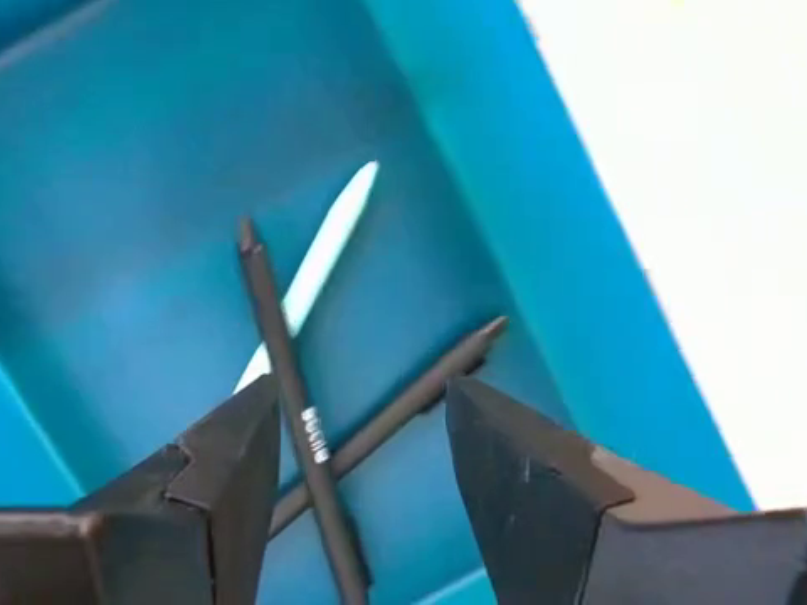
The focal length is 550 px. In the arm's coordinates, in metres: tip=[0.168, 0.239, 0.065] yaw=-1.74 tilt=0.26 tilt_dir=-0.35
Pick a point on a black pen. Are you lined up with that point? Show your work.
Black pen: pixel (300, 412)
Spot straight below the gripper: (344, 341)
Gap right in the picture ≈ -0.016 m
Gap up in the picture ≈ -0.024 m
Picture right, in the arm's axes = (cos(yaw), sin(yaw)) = (cos(-1.74), sin(-1.74)) = (-0.168, -0.986)
Picture up, in the arm's axes = (-sin(yaw), cos(yaw)) = (0.986, -0.168)
Move = gap right × picture right + gap up × picture up = -0.016 × (-0.168, -0.986) + (-0.024) × (0.986, -0.168) = (-0.021, 0.020) m
New position = tip + move = (0.168, 0.239) + (-0.021, 0.020) = (0.147, 0.259) m
Length of the move = √((-0.021)² + 0.020²) = 0.029 m
Lined up (within 0.02 m)? 0.029 ≥ 0.02, so no
